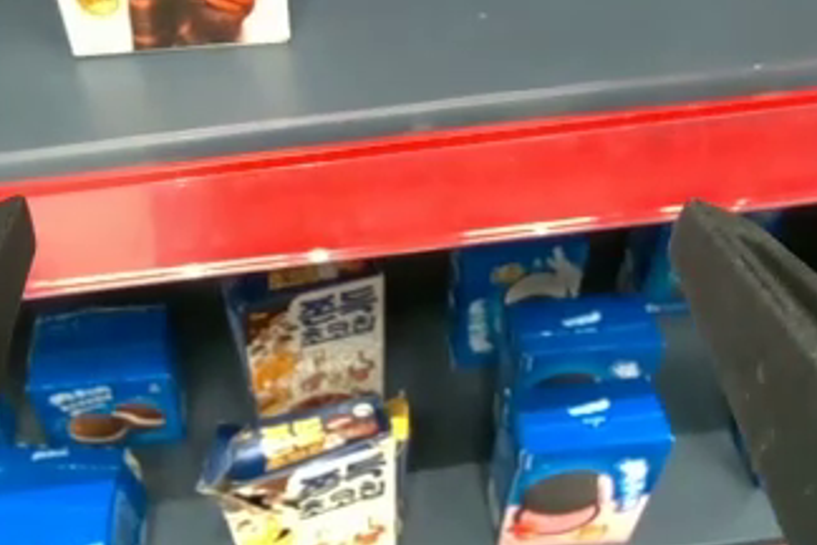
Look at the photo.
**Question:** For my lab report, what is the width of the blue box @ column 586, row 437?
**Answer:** Roughly 102 millimeters.

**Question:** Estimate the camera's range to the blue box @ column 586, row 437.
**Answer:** 479 millimeters, roughly.

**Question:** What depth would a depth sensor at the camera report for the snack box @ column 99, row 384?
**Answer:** It's about 571 millimeters away.

